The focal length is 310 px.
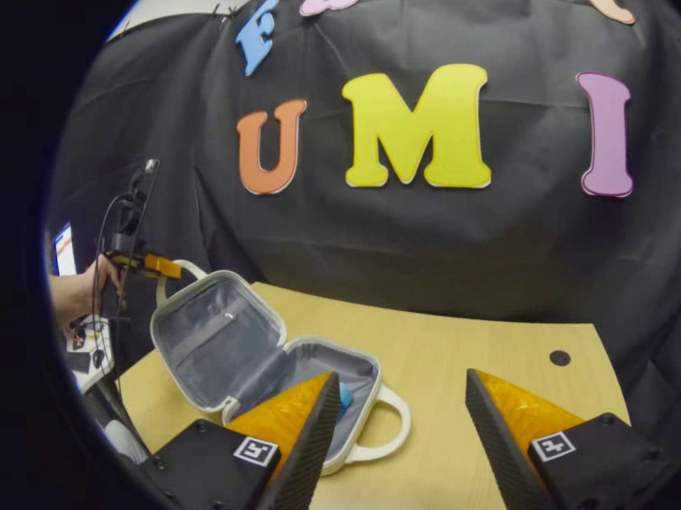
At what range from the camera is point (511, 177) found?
1.912ft

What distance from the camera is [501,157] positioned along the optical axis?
58.1 centimetres

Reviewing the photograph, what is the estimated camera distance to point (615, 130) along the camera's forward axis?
40.3 cm

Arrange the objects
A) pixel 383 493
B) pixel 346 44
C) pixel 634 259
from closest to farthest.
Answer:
pixel 383 493 < pixel 634 259 < pixel 346 44

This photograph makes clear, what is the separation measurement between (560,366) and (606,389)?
0.422 feet

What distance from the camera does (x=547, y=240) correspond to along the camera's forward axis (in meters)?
0.587

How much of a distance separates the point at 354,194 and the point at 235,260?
2.035 feet

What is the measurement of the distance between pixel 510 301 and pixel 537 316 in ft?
0.306

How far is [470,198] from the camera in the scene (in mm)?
652

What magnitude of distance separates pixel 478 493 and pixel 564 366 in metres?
0.378

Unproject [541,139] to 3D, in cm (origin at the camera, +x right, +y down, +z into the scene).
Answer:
(41.4, -29.3, 51.4)

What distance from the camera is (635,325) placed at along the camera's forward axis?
0.516 metres

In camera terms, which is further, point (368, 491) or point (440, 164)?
point (440, 164)

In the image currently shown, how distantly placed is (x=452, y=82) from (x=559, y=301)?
662 millimetres

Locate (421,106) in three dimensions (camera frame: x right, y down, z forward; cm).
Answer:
(17.3, -40.1, 62.8)

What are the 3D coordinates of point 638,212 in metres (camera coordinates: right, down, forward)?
(0.660, -0.125, 0.444)

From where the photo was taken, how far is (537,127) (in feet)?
1.667

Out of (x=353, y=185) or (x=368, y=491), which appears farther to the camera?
(x=353, y=185)

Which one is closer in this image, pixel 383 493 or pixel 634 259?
pixel 383 493

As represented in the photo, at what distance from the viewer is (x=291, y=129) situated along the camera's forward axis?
843mm

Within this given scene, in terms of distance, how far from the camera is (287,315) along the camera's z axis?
0.886 metres

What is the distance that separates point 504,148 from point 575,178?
0.177 m

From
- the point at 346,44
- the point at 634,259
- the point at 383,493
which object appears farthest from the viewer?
the point at 346,44
